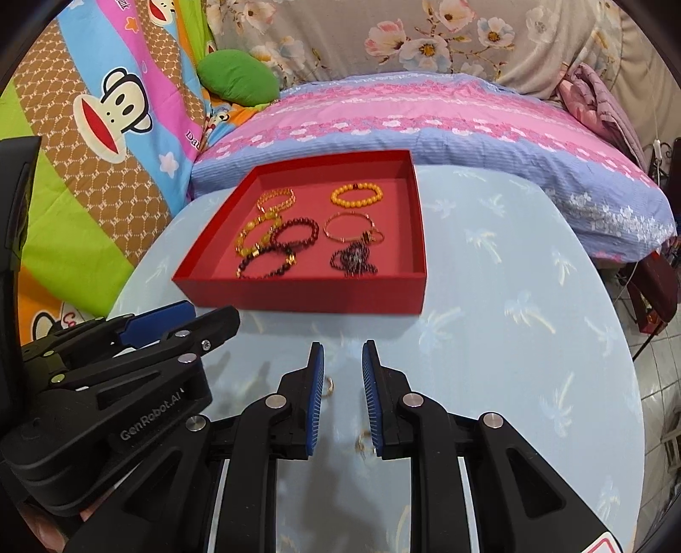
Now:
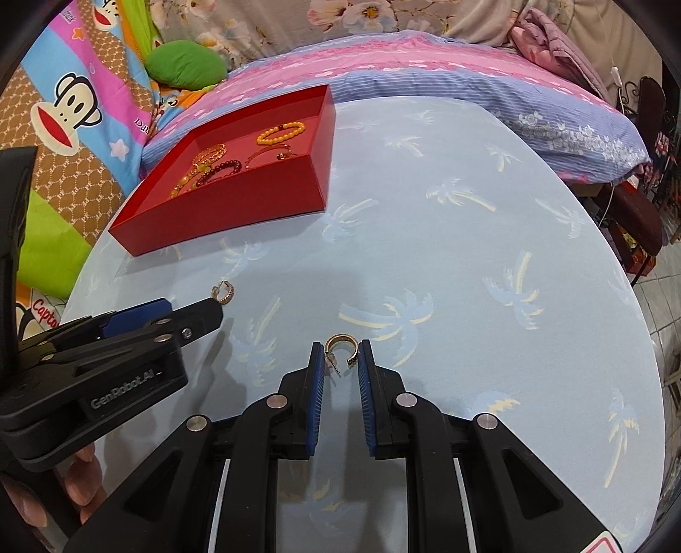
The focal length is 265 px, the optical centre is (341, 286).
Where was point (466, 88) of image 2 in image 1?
[528, 164]
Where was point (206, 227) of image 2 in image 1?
[295, 307]
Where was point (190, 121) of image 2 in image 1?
[248, 147]
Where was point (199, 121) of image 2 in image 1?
[261, 153]
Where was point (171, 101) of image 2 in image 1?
[223, 115]
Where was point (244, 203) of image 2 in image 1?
[345, 299]
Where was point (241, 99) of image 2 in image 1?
[305, 135]
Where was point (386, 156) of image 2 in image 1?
[468, 256]
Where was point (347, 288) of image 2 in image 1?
[440, 400]
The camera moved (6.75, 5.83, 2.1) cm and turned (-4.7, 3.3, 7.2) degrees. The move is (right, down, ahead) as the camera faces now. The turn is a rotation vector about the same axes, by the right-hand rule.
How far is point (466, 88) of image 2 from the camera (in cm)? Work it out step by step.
Match in image 1: (528, 164)
Lens distortion: too large to triangulate
Depth by eye ≈ 32.6 cm
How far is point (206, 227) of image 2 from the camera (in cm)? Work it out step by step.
Match in image 1: (295, 307)
Lens distortion: too large to triangulate
Depth by eye ≈ 21.0 cm
